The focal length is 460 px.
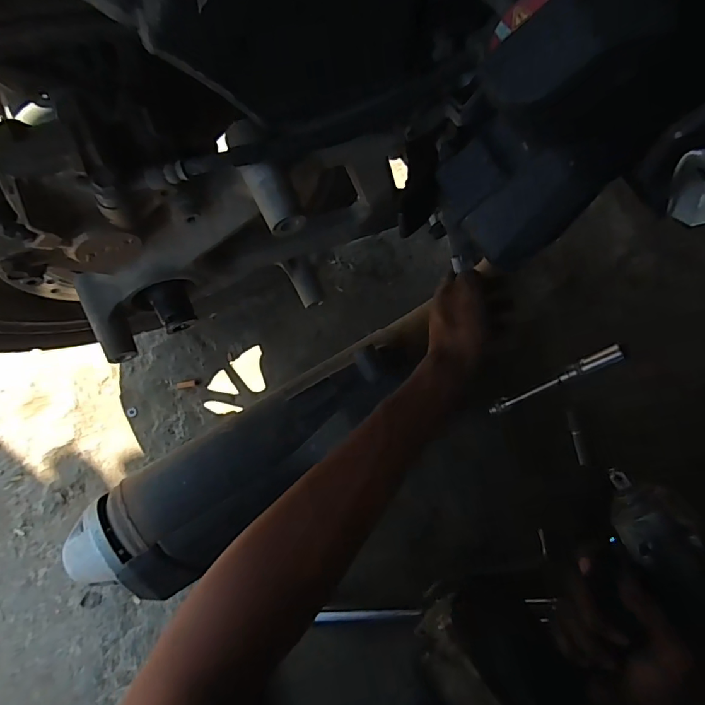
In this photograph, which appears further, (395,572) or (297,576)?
(395,572)

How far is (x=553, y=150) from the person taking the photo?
0.942 feet

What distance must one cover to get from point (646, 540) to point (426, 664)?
208 mm

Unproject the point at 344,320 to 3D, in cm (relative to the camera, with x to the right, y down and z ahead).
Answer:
(-1.2, -4.7, 67.4)

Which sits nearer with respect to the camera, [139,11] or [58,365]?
[139,11]

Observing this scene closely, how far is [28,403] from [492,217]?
2.119 ft

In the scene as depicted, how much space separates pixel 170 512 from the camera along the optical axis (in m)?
0.437

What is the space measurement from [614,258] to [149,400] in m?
0.723

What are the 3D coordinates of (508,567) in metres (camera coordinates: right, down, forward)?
(0.188, 0.260, 0.555)

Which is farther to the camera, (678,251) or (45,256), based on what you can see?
(678,251)

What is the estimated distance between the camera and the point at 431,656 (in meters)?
0.397

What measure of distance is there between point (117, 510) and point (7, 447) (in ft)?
0.957

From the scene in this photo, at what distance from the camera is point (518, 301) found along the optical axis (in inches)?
26.56

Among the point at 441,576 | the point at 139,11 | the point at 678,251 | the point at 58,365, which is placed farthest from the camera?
the point at 678,251

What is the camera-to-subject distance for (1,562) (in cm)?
58.2

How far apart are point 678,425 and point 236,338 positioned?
72.9cm

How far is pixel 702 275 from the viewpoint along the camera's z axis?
0.737 m

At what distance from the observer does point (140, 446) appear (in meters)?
0.622

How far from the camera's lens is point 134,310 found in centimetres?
38.9

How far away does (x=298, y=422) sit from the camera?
1.568 feet

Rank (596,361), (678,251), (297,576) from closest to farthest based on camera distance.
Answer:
(297,576) < (596,361) < (678,251)

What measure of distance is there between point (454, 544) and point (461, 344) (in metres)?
0.321

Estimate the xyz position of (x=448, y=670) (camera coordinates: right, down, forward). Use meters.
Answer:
(0.081, 0.270, 0.391)
